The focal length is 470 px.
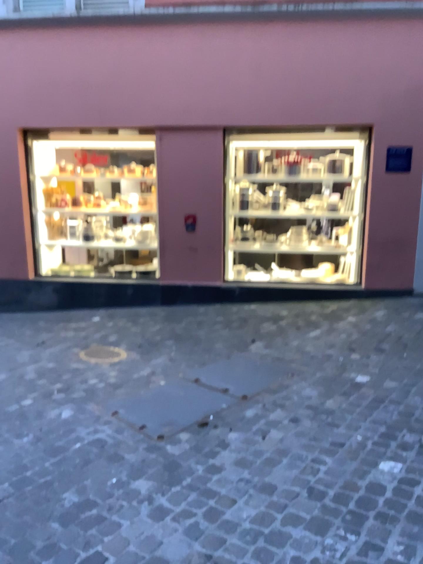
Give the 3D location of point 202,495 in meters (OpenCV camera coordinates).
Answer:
(-0.04, 0.97, 2.09)

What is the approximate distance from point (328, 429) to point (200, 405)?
33.8 inches

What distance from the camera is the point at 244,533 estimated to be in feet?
5.98

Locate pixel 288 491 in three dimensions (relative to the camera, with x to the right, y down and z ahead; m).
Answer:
(0.34, 0.95, 2.08)

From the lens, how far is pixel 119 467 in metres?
2.37

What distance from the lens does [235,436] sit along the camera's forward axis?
263 cm

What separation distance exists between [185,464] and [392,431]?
1.13 meters

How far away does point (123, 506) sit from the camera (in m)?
2.05

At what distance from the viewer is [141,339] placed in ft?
15.6

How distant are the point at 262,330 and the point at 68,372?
1.94m

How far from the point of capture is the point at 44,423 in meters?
2.93

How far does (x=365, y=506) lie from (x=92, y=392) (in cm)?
210

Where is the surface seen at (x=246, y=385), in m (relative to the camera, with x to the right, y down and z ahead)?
(0.26, 0.79, 3.38)

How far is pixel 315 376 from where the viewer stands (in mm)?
3455

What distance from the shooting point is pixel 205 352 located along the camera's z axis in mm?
4219

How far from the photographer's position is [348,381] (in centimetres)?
332
